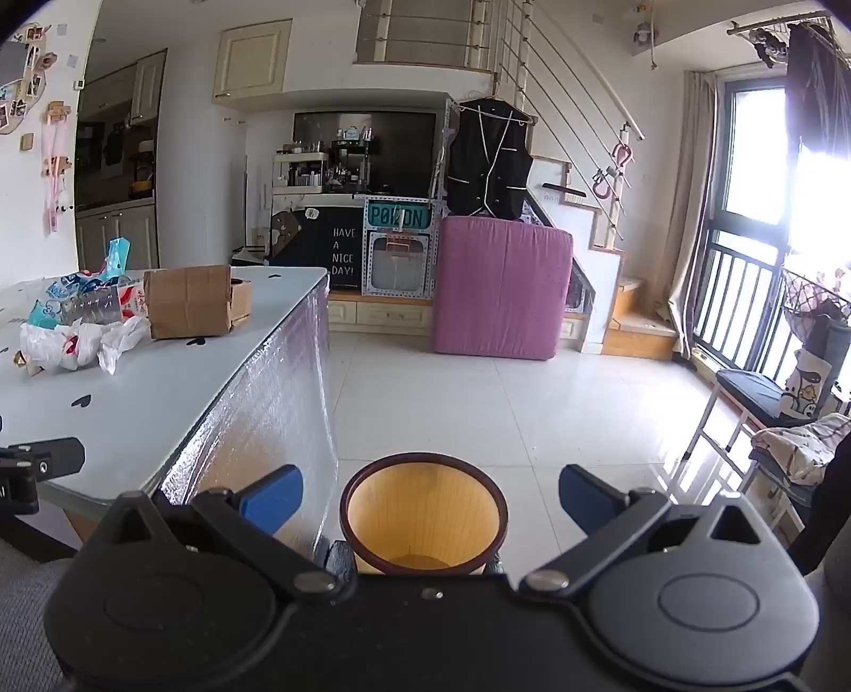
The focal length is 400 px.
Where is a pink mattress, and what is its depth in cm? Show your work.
Location: (503, 274)
Edges: (497, 356), (507, 221)
Apparent span = sqrt((507 - 497)^2 + (356 - 221)^2) = 135 px
Real span ≈ 77.2 cm
Depth = focal length * real span / apparent span = 400 * 77.2 / 135 = 228.7 cm
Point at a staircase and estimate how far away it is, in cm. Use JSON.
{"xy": [636, 335], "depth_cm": 248.1}
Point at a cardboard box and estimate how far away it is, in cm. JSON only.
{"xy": [193, 301], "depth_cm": 42.2}
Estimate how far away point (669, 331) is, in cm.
248.2
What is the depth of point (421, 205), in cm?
212.4
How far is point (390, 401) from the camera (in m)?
1.82
